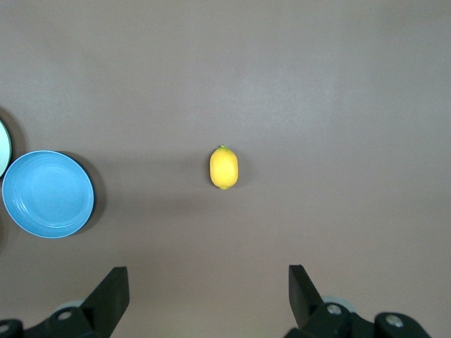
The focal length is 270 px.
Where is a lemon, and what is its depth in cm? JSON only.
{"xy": [223, 160], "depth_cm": 55.4}
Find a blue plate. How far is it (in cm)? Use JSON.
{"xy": [47, 190], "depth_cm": 60.5}
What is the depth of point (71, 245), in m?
0.64
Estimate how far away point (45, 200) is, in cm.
60.7
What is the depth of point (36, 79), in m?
0.58
